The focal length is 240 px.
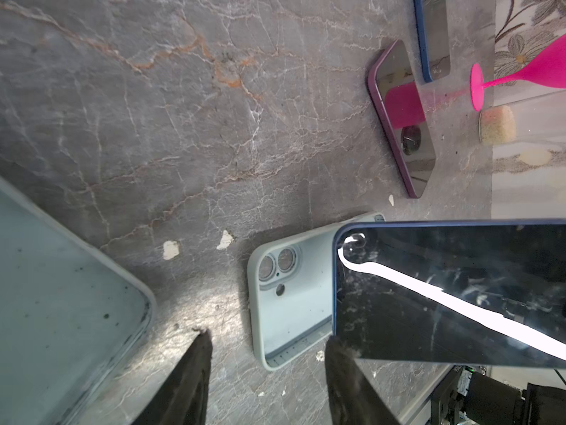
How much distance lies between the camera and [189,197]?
0.12 meters

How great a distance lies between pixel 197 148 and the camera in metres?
0.12

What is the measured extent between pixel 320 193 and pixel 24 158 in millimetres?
161

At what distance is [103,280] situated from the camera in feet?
0.32

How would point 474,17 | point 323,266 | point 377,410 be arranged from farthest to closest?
point 474,17 → point 323,266 → point 377,410

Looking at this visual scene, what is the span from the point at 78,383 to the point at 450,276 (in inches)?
6.78

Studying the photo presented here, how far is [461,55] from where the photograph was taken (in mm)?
380

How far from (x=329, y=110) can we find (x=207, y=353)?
0.563 ft

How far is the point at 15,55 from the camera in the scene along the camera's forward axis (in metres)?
0.08

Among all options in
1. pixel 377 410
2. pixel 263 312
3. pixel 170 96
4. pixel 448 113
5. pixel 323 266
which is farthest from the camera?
pixel 448 113

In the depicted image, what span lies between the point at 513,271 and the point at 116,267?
183mm

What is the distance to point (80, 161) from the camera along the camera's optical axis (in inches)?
3.59

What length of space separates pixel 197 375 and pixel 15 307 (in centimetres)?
7.2

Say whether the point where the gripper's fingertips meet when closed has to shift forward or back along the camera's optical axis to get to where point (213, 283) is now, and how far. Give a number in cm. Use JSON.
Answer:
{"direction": "forward", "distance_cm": 3.6}

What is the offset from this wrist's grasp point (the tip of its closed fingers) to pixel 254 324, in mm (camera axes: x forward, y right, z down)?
(52, -11, 15)

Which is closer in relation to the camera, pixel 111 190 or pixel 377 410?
pixel 377 410

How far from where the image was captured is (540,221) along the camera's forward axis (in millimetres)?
118

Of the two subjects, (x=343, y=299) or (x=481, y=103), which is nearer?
(x=343, y=299)

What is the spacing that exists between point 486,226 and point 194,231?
0.467ft

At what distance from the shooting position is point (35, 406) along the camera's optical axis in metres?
0.09

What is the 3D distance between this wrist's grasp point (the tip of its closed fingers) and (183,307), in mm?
52

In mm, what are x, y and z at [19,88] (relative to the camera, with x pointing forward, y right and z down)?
(79, -96, -42)

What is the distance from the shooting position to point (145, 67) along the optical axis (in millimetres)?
105

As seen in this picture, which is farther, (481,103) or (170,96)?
(481,103)

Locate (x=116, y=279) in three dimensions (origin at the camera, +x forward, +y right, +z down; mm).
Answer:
(100, -73, 28)

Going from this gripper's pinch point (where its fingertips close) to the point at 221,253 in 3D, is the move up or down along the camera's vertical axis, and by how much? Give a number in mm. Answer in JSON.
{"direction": "up", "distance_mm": 28}

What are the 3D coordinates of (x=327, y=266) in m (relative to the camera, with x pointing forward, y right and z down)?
(0.191, 0.035, 0.040)
